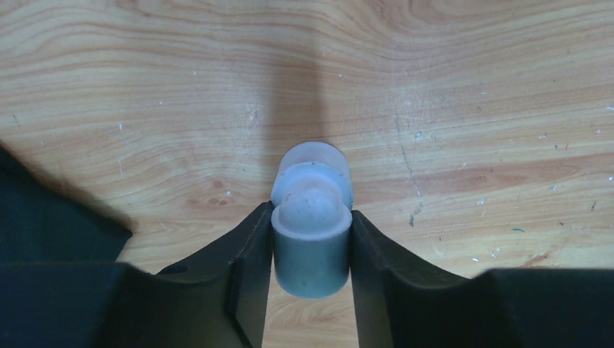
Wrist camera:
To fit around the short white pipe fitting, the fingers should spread 3 cm.
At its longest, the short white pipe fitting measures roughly 7 cm.
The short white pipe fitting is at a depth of 12 cm.
